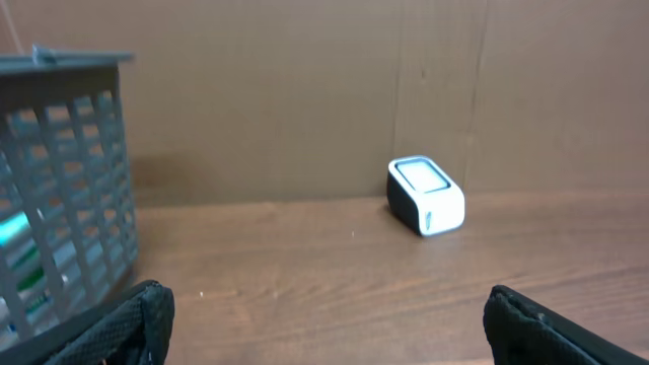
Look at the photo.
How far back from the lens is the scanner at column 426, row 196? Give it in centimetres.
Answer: 50.8 centimetres.
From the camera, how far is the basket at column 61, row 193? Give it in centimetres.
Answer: 27.2 centimetres.
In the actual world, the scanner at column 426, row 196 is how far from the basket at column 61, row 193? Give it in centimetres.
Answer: 44.4 centimetres.
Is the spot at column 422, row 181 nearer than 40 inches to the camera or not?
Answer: Yes.
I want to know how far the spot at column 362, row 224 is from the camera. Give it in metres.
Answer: 0.560 metres.
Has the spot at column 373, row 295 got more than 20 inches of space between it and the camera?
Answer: No.
